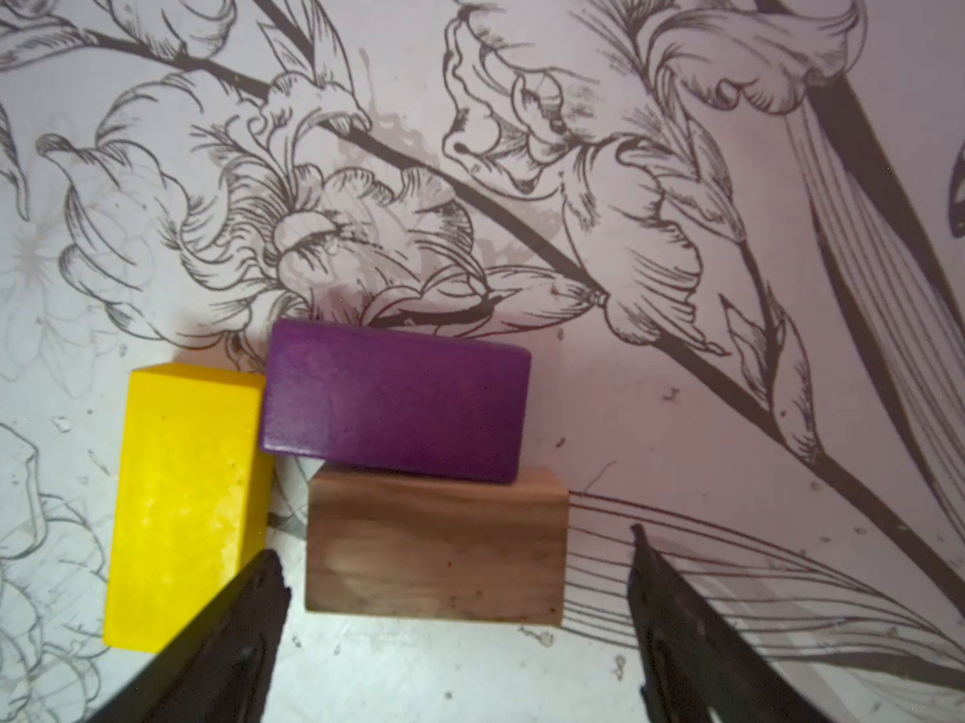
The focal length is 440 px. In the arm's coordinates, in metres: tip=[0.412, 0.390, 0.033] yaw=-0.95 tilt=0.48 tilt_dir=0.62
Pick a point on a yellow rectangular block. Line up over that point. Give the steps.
Yellow rectangular block: pixel (194, 465)
Spot straight below the gripper: (456, 561)
Gap right in the image ≈ -0.060 m
Gap up in the image ≈ 0.021 m
Image right, in the arm's axes = (cos(yaw), sin(yaw)) = (cos(-0.95), sin(-0.95)) = (0.582, -0.813)
Image up, in the arm's axes = (-sin(yaw), cos(yaw)) = (0.813, 0.582)
Move = gap right * image right + gap up * image up = -0.060 * (0.582, -0.813) + 0.021 * (0.813, 0.582) = (-0.018, 0.061) m
Target = tip + move = (0.412, 0.390) + (-0.018, 0.061) = (0.394, 0.451) m
Distance to move = sqrt((-0.018)^2 + 0.061^2) = 0.064 m
Lined up already (within 0.02 m)? 0.064 >= 0.02, so no
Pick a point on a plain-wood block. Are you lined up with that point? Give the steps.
Plain-wood block: pixel (419, 546)
Spot straight below the gripper: (456, 561)
Gap right in the image ≈ -0.008 m
Gap up in the image ≈ 0.004 m
Image right, in the arm's axes = (cos(yaw), sin(yaw)) = (cos(-0.95), sin(-0.95)) = (0.582, -0.813)
Image up, in the arm's axes = (-sin(yaw), cos(yaw)) = (0.813, 0.582)
Move = gap right * image right + gap up * image up = -0.008 * (0.582, -0.813) + 0.004 * (0.813, 0.582) = (-0.001, 0.009) m
Target = tip + move = (0.412, 0.390) + (-0.001, 0.009) = (0.411, 0.399) m
Distance to move = sqrt((-0.001)^2 + 0.009^2) = 0.009 m
Lined up (within 0.02 m)? 0.009 < 0.02, so yes
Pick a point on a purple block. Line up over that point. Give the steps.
Purple block: pixel (380, 400)
Spot straight below the gripper: (456, 561)
Gap right in the image ≈ -0.018 m
Gap up in the image ≈ 0.035 m
Image right, in the arm's axes = (cos(yaw), sin(yaw)) = (cos(-0.95), sin(-0.95)) = (0.582, -0.813)
Image up, in the arm's axes = (-sin(yaw), cos(yaw)) = (0.813, 0.582)
Move = gap right * image right + gap up * image up = -0.018 * (0.582, -0.813) + 0.035 * (0.813, 0.582) = (0.018, 0.035) m
Target = tip + move = (0.412, 0.390) + (0.018, 0.035) = (0.430, 0.425) m
Distance to move = sqrt(0.018^2 + 0.035^2) = 0.039 m
Lined up already (within 0.02 m)? 0.039 >= 0.02, so no
